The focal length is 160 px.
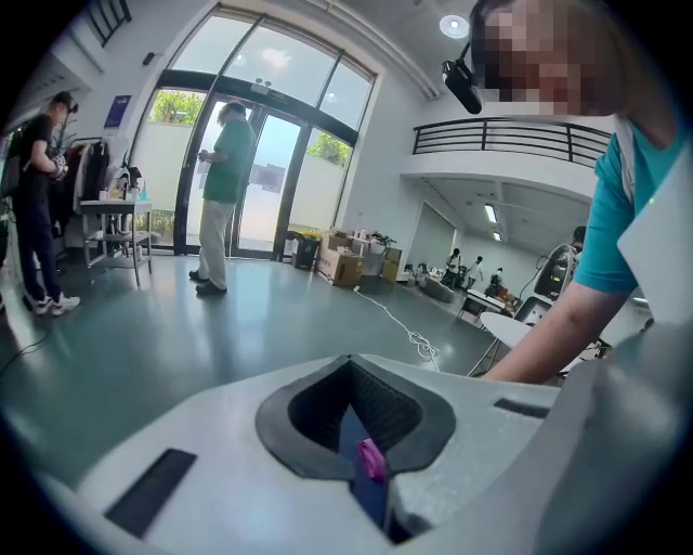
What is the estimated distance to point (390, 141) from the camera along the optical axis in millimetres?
2833

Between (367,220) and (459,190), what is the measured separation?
8.740ft

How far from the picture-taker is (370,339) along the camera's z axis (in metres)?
1.36

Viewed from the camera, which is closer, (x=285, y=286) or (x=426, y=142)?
(x=285, y=286)

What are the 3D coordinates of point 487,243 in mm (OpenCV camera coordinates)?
(5845, -1305, 5648)

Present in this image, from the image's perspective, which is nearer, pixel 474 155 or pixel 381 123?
pixel 474 155

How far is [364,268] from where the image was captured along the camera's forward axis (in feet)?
11.46

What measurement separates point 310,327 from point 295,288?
0.77 m

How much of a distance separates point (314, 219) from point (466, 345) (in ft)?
10.05

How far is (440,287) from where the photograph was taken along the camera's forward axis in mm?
4166

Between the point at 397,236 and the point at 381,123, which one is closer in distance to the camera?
the point at 381,123

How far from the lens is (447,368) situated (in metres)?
1.15

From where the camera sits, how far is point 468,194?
346.8 centimetres

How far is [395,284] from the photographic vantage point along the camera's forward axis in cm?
349.5

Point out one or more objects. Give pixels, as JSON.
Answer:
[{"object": "chair", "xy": [534, 311]}, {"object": "cloth", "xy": [371, 461]}]

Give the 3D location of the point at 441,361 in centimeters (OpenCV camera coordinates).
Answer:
(80.9, 77.2, 123.3)

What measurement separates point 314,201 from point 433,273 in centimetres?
529.8

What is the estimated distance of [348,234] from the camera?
9.151 feet
